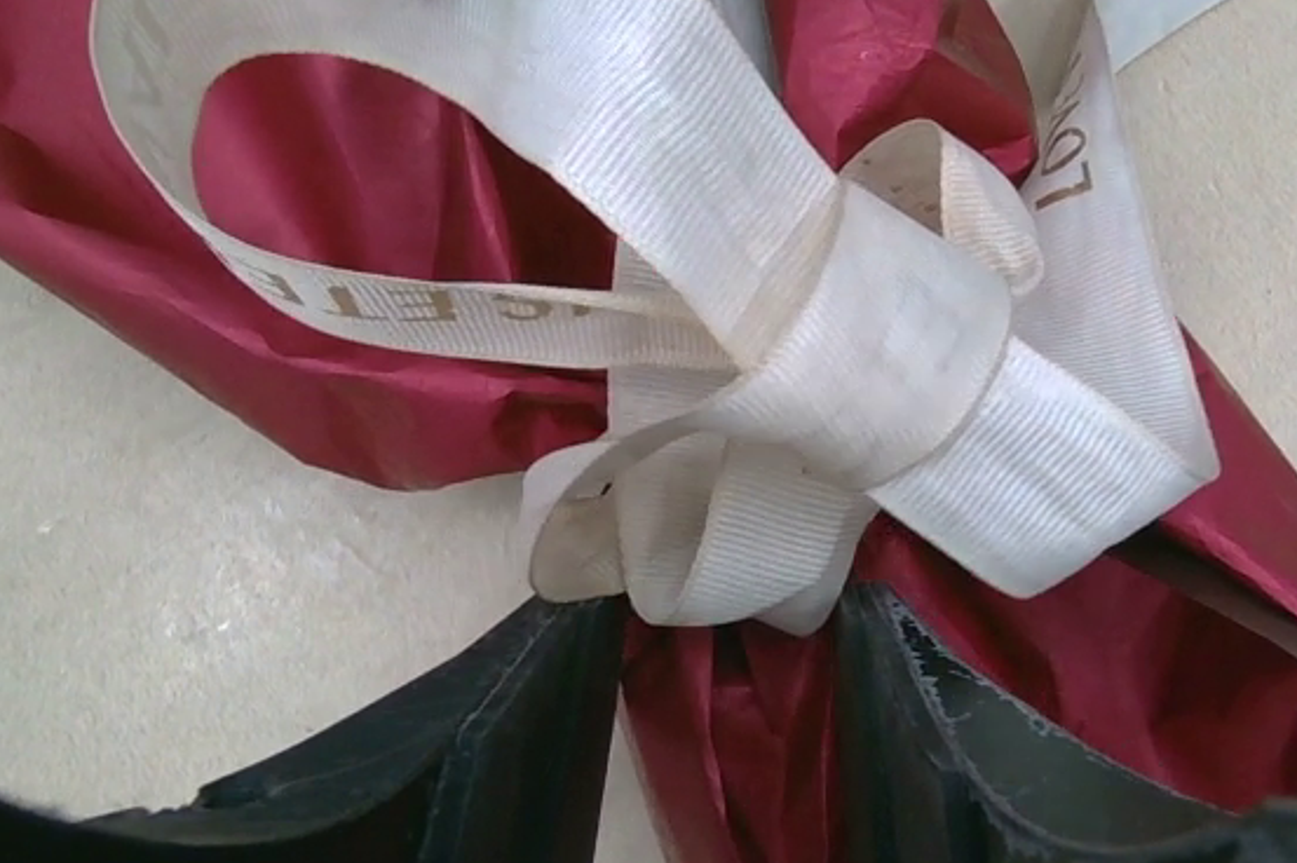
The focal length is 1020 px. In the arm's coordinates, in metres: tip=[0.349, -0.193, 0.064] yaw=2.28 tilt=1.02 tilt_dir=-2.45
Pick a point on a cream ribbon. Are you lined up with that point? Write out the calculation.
Cream ribbon: at (878, 334)
Spot straight below the gripper: (728, 600)
Error right in the image ≈ 0.016 m
Error up in the image ≈ 0.027 m
Image right, in the arm's axes = (cos(yaw), sin(yaw)) = (cos(2.28), sin(2.28)) = (-0.651, 0.759)
Image up, in the arm's axes = (-sin(yaw), cos(yaw)) = (-0.759, -0.651)
Move = error right * image right + error up * image up = 0.016 * (-0.651, 0.759) + 0.027 * (-0.759, -0.651) = (-0.031, -0.005) m
Target = tip + move = (0.349, -0.193) + (-0.031, -0.005) = (0.318, -0.198) m
Length of the move = sqrt((-0.031)^2 + (-0.005)^2) = 0.031 m
Lined up (within 0.02 m)? 0.031 >= 0.02, so no
